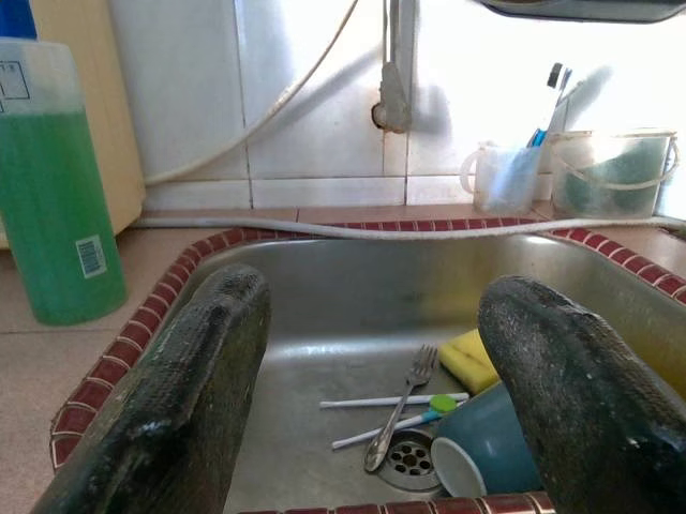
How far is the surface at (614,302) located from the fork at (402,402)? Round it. The straight-line distance between the surface at (614,302) and the fork at (402,402) is 0.22 metres.
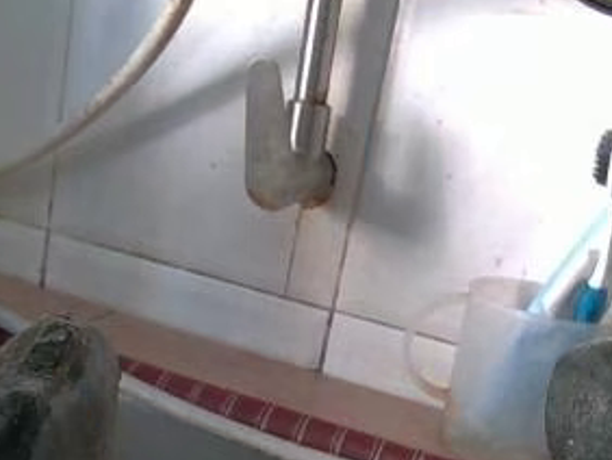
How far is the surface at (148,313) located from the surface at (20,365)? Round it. The straight-line distance between the surface at (148,313) and the surface at (20,365) is 0.45 metres.
